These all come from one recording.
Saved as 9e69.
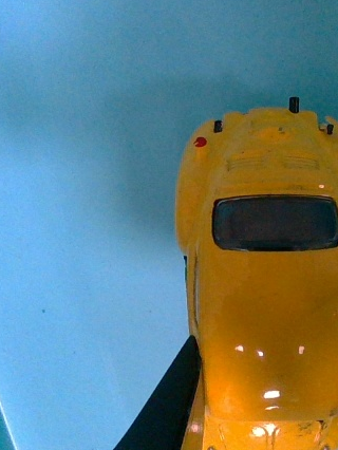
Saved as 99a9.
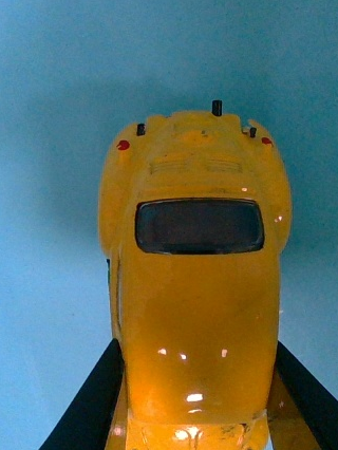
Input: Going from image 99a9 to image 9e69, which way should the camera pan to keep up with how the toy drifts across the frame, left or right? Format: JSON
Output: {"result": "right"}
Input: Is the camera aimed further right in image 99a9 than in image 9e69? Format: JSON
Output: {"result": "yes"}
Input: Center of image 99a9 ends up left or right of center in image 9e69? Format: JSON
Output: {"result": "right"}
